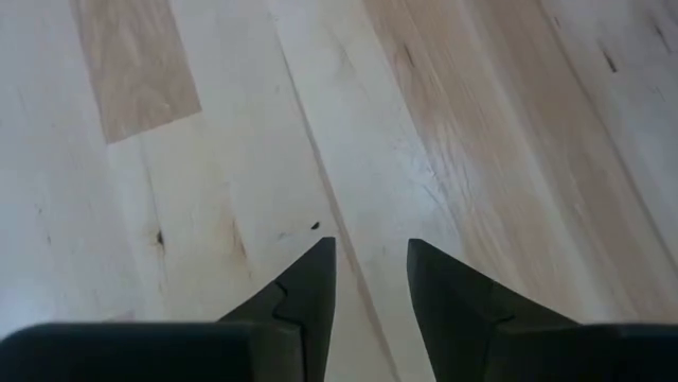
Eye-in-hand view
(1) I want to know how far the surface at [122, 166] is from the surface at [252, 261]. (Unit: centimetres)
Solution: 7.4 centimetres
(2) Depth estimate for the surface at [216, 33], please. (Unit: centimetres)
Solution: 16.2 centimetres
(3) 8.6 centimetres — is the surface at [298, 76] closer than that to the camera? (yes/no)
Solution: no
